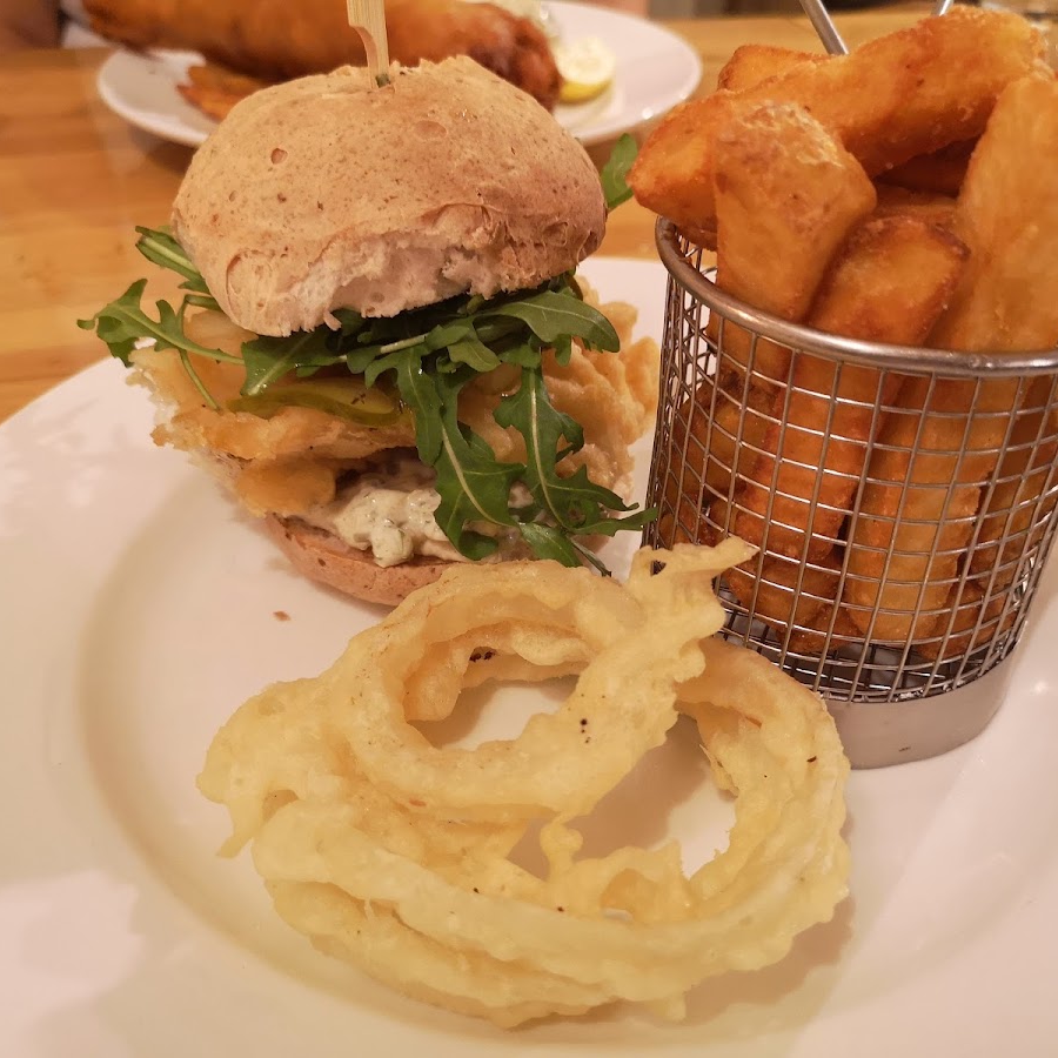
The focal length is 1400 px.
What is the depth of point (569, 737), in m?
0.247
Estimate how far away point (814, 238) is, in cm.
23.7
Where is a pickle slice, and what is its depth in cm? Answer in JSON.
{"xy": [325, 401], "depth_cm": 31.5}
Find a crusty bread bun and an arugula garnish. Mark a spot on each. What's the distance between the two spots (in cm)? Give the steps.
Crusty bread bun: pixel (384, 198), depth ~ 29.1 cm
Arugula garnish: pixel (430, 390), depth ~ 30.6 cm
Difference across the image ~ 4.0 cm
Depth difference = 30.6 - 29.1 = 1.5 cm
Total distance = sqrt(difference across the image**2 + depth difference**2) = sqrt(4.0**2 + 1.5**2) = 4.3 cm
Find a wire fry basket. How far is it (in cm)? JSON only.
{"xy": [874, 495], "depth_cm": 26.8}
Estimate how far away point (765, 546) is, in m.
0.277
